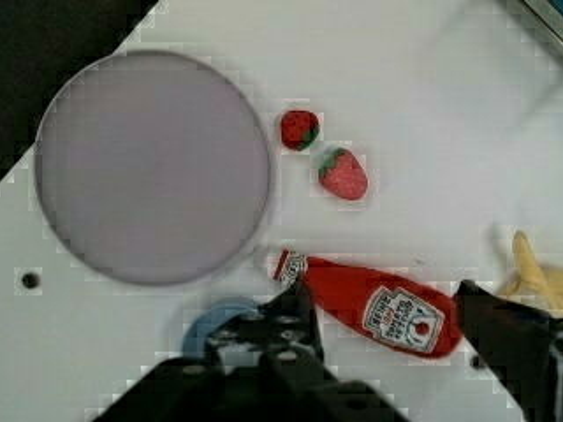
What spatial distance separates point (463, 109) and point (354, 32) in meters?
0.149

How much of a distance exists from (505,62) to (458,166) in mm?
128

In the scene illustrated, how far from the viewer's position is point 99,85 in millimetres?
545

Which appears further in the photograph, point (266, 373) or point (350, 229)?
point (350, 229)

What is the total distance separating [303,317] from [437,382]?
52.3 cm

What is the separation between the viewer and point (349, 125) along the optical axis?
597 mm

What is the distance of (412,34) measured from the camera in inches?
23.61

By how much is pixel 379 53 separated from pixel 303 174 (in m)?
0.159

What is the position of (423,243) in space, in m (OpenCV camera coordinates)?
(0.157, 0.036, 0.600)

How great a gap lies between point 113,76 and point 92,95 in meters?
0.029

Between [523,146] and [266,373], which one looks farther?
[523,146]

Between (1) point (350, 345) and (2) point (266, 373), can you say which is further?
(1) point (350, 345)

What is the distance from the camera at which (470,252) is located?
1.974 feet

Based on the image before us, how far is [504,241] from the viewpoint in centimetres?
60.3

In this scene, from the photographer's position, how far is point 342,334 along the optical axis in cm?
59.9

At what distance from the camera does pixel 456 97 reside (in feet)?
1.972

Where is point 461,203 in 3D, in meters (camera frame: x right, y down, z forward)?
(0.201, -0.009, 0.602)

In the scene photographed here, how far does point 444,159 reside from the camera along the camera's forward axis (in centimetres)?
60.2

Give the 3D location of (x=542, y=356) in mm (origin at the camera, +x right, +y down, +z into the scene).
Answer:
(62, 35, 130)

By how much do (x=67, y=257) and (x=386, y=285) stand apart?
0.342m

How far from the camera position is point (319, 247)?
23.55 inches
